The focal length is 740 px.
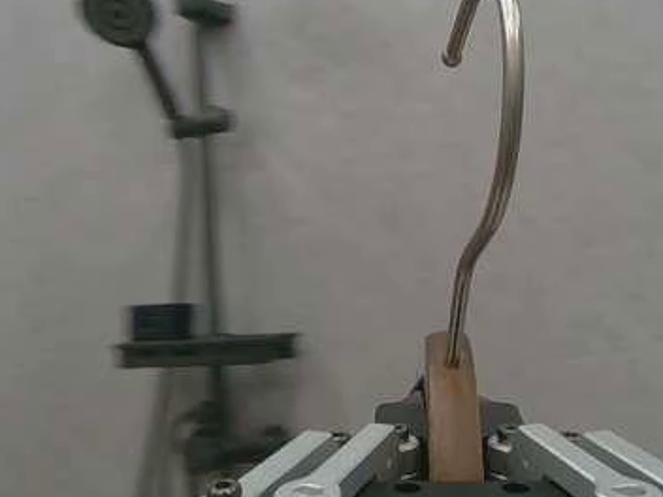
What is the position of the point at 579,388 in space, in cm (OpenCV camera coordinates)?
(34.7, 19.7, 100.6)

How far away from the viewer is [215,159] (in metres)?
1.28

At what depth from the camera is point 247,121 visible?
1246mm

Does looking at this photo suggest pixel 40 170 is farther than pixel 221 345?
Yes

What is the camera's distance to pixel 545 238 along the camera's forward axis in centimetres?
102.9

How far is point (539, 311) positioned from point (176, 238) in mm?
631

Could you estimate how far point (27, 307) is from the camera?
4.730ft

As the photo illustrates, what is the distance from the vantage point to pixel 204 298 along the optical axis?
4.179 feet

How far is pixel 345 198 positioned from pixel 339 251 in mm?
83

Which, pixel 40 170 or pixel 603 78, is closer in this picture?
pixel 603 78

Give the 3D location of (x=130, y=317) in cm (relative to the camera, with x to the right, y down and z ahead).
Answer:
(-30.9, 10.7, 118.7)

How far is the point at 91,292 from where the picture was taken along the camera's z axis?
1378 millimetres

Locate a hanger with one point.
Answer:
(452, 415)

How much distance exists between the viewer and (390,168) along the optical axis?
1134 mm

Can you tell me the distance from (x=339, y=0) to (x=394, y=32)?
0.365 ft

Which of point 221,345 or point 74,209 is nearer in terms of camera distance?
point 221,345

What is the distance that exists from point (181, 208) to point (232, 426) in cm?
37.8

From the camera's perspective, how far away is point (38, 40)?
56.85 inches
